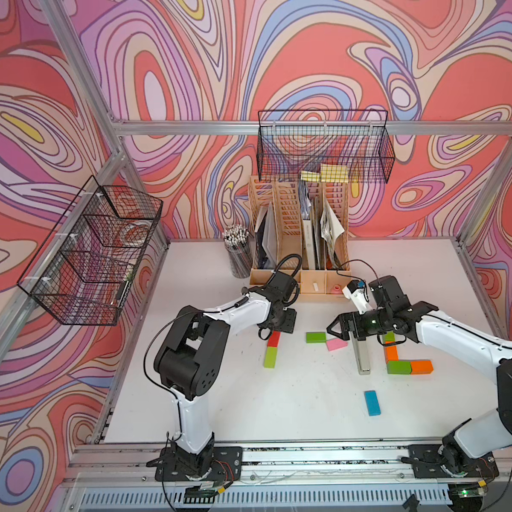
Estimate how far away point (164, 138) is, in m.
0.946
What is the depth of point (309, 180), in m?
0.857
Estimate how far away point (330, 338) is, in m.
0.958
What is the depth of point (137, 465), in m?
0.760
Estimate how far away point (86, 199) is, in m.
0.791
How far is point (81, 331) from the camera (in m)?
0.805
